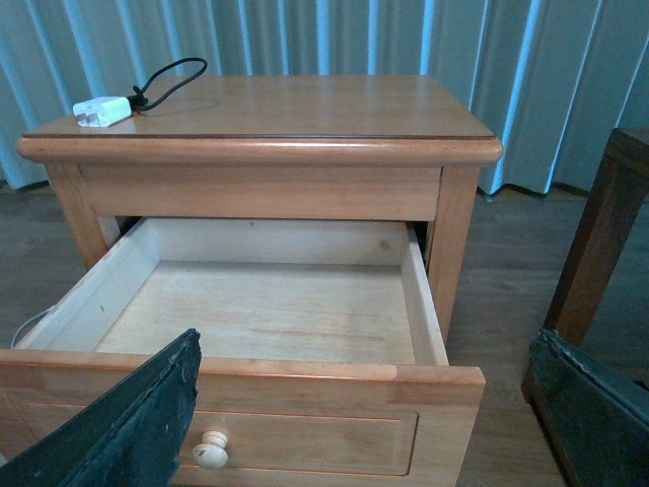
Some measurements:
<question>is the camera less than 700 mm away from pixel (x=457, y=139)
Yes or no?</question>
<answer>yes</answer>
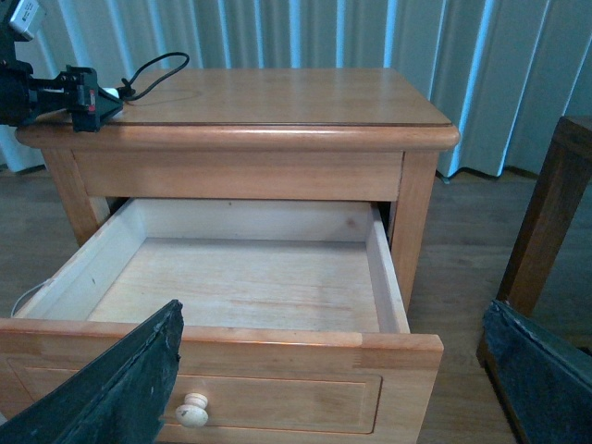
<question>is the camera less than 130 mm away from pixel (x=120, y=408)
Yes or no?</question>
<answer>yes</answer>
